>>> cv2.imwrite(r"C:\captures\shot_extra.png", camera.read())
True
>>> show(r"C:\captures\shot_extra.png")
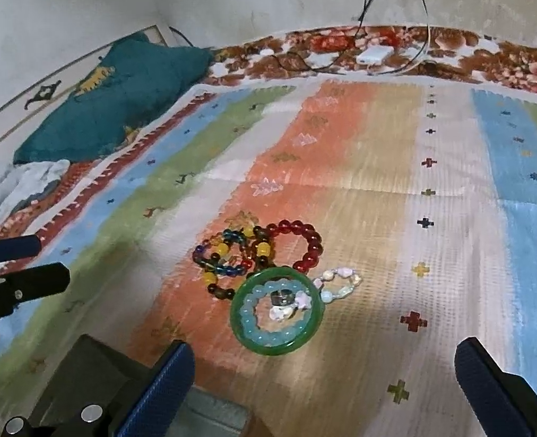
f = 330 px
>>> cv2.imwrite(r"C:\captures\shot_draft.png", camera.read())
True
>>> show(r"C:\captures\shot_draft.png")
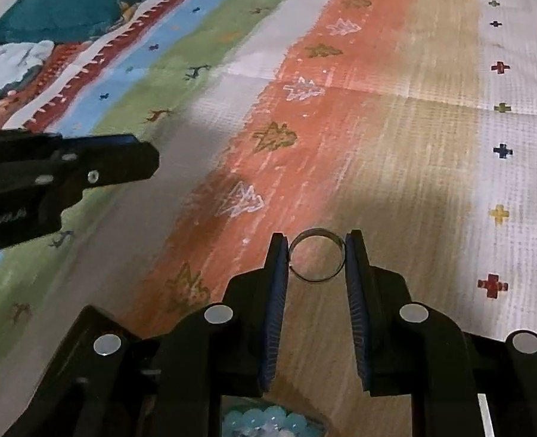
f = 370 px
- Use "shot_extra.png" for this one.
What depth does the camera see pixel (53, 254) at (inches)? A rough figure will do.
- 17 inches
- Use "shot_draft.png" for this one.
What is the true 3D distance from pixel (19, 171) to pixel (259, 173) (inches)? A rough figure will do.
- 8 inches
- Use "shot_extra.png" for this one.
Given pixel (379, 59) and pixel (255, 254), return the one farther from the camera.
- Pixel (379, 59)
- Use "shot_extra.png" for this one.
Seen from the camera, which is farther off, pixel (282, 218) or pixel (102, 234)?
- Pixel (102, 234)
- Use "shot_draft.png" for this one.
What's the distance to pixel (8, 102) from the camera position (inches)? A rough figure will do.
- 20 inches
